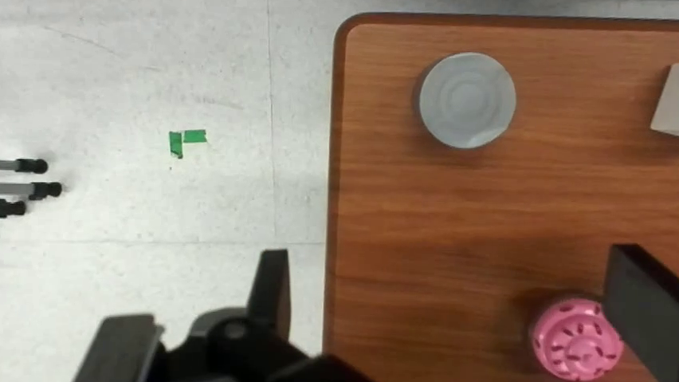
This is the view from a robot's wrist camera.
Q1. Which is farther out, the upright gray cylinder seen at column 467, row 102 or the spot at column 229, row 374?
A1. upright gray cylinder seen at column 467, row 102

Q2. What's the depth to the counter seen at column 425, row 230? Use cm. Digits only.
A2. 34.0

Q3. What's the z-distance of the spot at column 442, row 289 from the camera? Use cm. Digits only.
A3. 34.4

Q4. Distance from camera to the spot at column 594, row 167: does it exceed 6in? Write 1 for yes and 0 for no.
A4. 1

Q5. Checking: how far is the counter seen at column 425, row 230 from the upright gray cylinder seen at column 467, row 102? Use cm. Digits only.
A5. 9.6

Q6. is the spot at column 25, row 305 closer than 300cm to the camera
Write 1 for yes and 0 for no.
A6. 1

